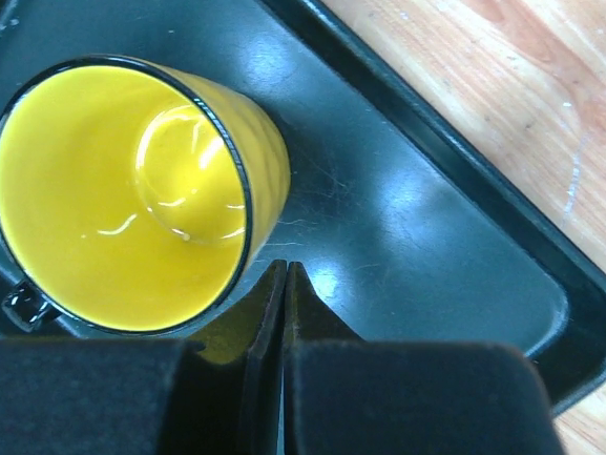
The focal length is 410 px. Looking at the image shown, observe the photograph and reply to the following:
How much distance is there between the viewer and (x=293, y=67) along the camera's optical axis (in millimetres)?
186

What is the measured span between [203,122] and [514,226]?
14.8 centimetres

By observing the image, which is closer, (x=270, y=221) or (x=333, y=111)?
(x=270, y=221)

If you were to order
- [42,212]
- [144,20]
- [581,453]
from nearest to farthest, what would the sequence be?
[42,212]
[144,20]
[581,453]

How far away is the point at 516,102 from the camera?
0.18 metres

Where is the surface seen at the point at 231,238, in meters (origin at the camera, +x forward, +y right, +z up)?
(0.198, -0.034, -0.005)

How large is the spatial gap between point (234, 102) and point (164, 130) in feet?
0.18

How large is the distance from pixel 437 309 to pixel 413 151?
81 millimetres

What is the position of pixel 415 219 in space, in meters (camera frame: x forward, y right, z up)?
(0.197, 0.054, 0.004)

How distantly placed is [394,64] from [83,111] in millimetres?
129

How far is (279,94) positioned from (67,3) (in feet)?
0.37

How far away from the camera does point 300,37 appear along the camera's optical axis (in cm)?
18.1

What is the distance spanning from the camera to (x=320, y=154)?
0.642 ft

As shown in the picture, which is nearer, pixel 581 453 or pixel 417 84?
pixel 417 84

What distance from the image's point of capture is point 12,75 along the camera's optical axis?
0.21m

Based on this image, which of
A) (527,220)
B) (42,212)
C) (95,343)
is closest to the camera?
(95,343)

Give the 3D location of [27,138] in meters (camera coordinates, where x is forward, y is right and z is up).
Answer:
(0.132, -0.090, 0.029)

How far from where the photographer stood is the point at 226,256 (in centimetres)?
18.8

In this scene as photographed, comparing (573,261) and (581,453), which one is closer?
(573,261)

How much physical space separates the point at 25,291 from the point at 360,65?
15.6 centimetres

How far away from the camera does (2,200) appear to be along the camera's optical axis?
132mm

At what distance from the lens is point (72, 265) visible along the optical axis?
5.87 inches

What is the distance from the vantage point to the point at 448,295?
0.20m
